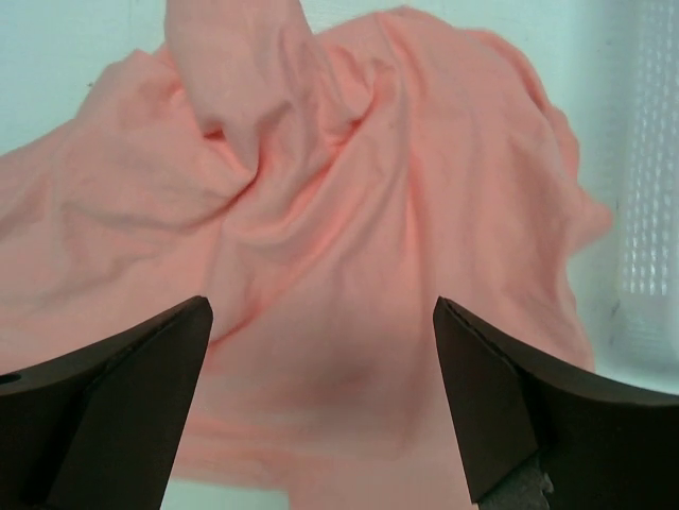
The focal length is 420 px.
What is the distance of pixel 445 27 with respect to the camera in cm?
31.5

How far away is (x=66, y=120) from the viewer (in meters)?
0.306

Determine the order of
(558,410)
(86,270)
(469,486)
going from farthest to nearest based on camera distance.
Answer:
(86,270) → (469,486) → (558,410)

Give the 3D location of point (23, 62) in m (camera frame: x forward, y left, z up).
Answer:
(0.306, 0.235, 0.148)

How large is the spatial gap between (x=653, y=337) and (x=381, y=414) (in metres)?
0.219

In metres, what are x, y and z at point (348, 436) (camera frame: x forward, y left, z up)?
(0.312, -0.007, -0.131)

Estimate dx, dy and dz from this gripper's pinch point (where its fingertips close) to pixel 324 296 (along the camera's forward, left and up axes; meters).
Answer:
(0.162, 0.005, -0.010)

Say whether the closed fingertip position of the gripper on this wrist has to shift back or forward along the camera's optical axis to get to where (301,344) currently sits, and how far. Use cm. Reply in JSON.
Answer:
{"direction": "forward", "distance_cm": 16.2}

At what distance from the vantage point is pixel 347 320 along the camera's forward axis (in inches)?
12.29

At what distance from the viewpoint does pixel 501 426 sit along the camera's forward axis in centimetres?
9.0

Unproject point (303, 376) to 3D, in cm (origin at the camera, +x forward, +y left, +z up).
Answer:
(31.1, 2.7, -8.6)

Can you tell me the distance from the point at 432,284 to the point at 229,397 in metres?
0.174

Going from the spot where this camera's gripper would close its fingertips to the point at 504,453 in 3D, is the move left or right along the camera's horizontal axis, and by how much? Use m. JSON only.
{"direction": "right", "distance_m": 0.042}

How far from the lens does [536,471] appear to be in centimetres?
7.5

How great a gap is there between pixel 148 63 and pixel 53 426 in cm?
31.3

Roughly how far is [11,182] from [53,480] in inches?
12.63

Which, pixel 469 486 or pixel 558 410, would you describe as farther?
pixel 469 486

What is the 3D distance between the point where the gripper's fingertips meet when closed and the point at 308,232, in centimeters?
16.7

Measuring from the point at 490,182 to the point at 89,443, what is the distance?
0.996 ft

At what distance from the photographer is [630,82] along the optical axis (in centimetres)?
32.0

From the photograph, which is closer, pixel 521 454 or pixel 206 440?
pixel 521 454

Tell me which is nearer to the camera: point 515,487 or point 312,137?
point 515,487

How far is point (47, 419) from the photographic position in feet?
0.217

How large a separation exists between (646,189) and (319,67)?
0.267 metres

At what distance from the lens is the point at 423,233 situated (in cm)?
31.4

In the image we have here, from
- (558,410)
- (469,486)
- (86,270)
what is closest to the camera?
(558,410)

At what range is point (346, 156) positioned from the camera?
0.313 m
